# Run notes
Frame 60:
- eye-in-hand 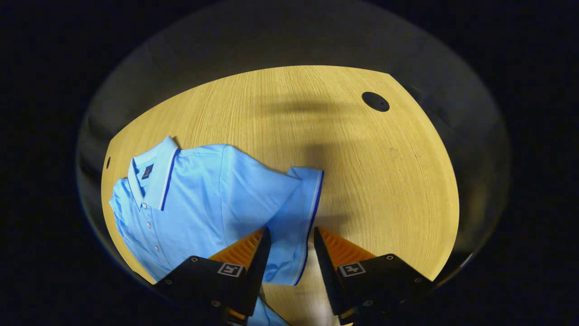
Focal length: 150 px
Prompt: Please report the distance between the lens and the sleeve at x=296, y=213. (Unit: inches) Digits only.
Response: 5.4

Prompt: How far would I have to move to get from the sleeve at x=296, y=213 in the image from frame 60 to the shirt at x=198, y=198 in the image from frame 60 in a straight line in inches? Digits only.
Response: 4.5

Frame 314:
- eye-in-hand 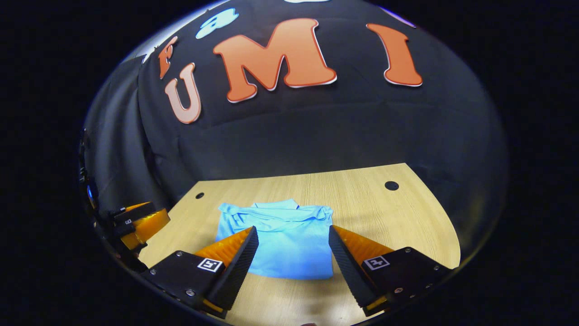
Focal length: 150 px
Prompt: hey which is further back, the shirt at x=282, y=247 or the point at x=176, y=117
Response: point at x=176, y=117

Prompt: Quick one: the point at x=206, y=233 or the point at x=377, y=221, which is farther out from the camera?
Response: point at x=206, y=233

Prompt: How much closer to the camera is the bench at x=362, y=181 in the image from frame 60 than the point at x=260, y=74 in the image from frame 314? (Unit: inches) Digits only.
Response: 7.7

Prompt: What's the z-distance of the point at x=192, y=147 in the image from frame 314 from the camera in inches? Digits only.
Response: 22.5

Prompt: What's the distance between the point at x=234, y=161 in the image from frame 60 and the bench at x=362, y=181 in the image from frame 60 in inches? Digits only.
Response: 5.5

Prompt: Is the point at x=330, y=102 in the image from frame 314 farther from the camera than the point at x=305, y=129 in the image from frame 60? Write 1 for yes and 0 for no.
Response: 1

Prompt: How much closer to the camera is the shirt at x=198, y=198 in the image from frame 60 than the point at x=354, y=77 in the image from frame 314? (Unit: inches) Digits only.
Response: 6.0

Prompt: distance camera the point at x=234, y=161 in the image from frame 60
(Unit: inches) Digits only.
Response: 6.1

